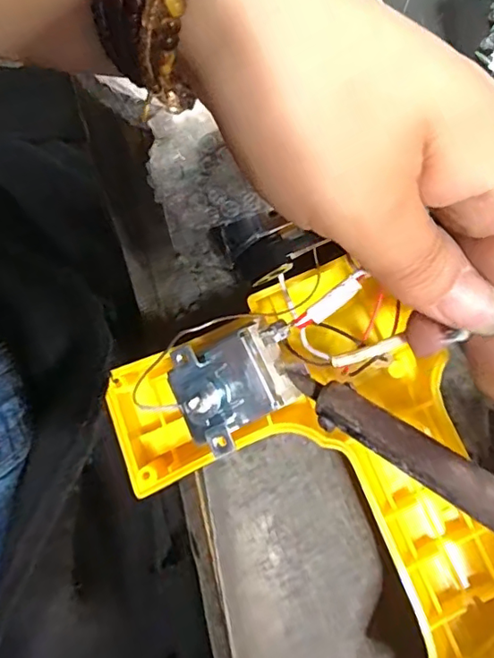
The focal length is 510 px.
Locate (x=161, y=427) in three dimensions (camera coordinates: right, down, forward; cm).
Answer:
(-3.1, 3.2, 21.2)

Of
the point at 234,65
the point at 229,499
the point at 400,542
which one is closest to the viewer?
the point at 234,65

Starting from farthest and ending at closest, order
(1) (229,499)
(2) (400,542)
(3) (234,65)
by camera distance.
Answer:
(1) (229,499) → (2) (400,542) → (3) (234,65)

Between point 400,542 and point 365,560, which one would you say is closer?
point 400,542

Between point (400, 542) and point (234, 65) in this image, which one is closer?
point (234, 65)

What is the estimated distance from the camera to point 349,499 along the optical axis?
22.3 centimetres

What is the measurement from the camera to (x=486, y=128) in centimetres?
10.3

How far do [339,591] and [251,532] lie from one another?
0.039m

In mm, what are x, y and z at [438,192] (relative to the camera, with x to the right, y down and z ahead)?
(45, -33, 114)

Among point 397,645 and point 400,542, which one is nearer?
point 400,542

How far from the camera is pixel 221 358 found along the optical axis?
0.591 feet

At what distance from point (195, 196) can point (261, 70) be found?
0.079 meters

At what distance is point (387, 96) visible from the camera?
95mm

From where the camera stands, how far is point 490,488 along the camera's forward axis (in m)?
0.143

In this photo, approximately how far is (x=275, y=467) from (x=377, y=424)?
0.244ft

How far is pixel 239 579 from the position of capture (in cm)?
22.2

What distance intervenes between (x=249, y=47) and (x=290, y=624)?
0.204 metres

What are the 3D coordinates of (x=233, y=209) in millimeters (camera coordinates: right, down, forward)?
(-4, -42, 171)

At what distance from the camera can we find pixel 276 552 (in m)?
0.224

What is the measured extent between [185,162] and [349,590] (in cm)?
17.0

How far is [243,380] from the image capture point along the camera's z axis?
0.584ft

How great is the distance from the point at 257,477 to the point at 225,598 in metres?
0.041

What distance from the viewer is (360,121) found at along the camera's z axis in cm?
9.6
